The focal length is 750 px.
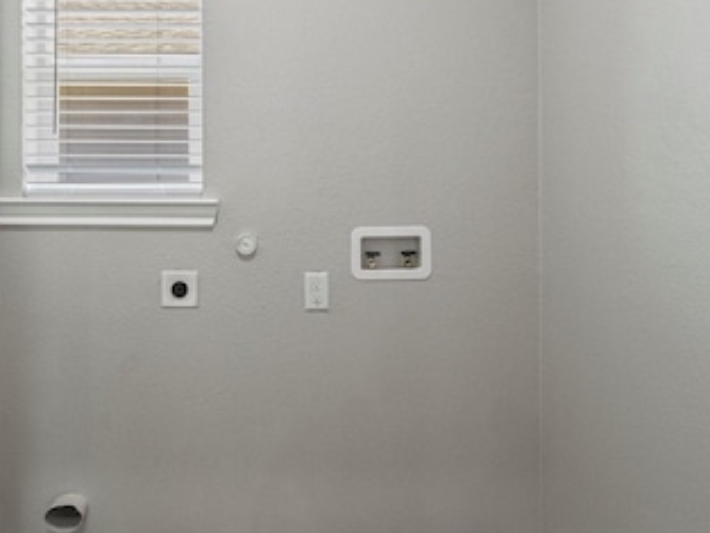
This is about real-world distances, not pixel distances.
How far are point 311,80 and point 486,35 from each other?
1.82 feet

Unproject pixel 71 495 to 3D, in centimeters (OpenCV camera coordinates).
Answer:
(-87, 70, 226)

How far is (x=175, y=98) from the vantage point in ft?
7.35

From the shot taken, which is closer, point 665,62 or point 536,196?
point 665,62

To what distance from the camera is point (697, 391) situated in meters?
1.59

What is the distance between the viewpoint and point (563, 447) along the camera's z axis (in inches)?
89.6

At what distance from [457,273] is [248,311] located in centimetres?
65

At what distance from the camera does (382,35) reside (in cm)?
227

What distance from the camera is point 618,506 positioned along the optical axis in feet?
6.43

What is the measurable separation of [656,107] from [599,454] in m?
0.89

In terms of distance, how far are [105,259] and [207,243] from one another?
1.05 ft

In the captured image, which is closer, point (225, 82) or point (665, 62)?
point (665, 62)

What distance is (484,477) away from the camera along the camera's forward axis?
244cm

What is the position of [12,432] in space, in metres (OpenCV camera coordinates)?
(-1.06, 0.51, 2.25)

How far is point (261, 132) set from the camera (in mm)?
2259

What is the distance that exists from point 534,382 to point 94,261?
1408 millimetres

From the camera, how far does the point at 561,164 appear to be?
2.22 meters

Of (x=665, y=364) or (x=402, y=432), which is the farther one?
(x=402, y=432)

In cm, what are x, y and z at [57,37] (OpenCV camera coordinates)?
(-92, -71, 218)

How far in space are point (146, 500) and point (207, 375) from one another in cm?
43

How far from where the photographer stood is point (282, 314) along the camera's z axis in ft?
7.61
